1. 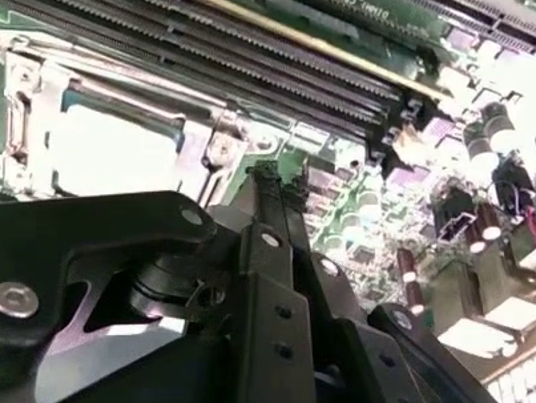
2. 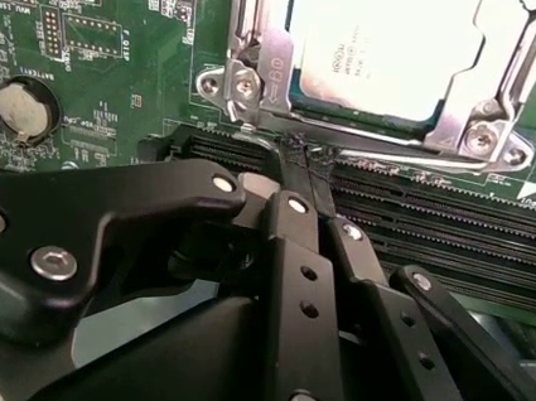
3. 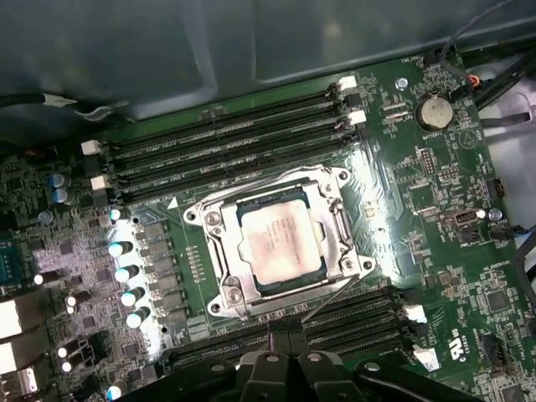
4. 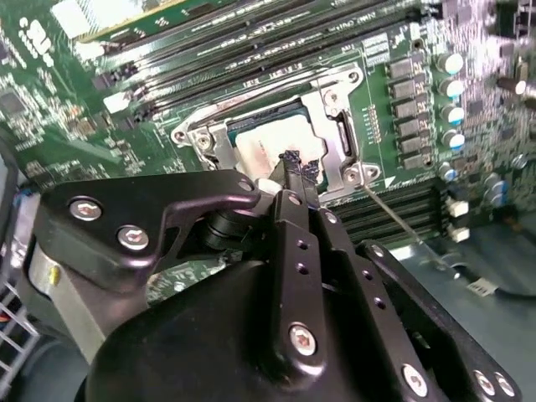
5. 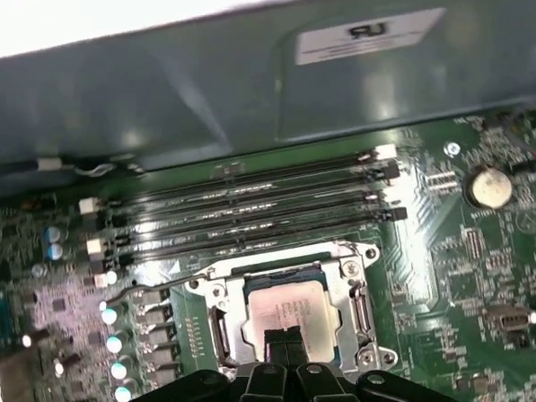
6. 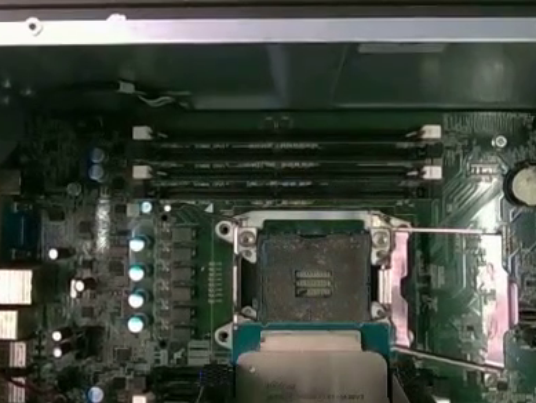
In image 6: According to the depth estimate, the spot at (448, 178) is 29 centimetres from the camera.
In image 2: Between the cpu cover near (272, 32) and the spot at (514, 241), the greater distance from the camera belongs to the spot at (514, 241).
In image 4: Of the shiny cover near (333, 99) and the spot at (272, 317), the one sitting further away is the shiny cover near (333, 99).
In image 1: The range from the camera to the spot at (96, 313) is 10 centimetres.
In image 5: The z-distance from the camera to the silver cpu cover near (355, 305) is 18 centimetres.
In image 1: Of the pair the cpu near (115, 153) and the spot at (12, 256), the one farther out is the cpu near (115, 153).
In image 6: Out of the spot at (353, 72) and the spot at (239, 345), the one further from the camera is the spot at (353, 72).
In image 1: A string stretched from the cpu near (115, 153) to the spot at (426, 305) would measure 14 centimetres.
